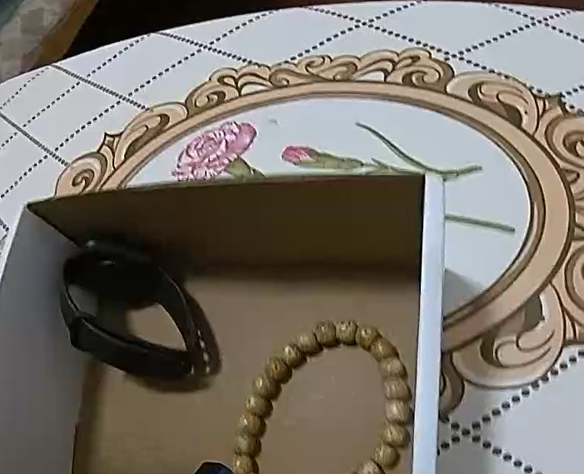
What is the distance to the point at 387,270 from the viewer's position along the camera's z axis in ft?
0.69

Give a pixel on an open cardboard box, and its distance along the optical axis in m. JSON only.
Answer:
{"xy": [429, 345], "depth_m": 0.130}

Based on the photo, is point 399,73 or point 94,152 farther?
point 94,152

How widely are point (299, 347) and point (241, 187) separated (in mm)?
72

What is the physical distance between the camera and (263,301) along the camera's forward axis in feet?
0.75

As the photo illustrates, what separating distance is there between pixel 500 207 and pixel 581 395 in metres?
0.09

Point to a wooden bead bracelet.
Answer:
(321,419)

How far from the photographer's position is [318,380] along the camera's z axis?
205 millimetres

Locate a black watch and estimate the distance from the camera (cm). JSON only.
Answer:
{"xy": [126, 311], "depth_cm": 24.8}

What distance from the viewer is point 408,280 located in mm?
210

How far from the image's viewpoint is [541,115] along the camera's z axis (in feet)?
0.78

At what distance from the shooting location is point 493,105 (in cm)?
24.8

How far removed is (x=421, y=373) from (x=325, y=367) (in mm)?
84

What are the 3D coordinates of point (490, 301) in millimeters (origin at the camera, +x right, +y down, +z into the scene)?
(82, 26, 201)

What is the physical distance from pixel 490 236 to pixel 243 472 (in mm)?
146

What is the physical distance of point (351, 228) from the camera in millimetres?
191

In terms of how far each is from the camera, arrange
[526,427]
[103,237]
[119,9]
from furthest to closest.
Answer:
[119,9], [103,237], [526,427]

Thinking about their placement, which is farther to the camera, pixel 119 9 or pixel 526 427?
pixel 119 9

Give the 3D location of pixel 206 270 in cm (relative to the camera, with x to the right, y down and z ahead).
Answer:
(-4.0, 1.4, 23.8)

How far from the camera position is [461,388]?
0.619 ft
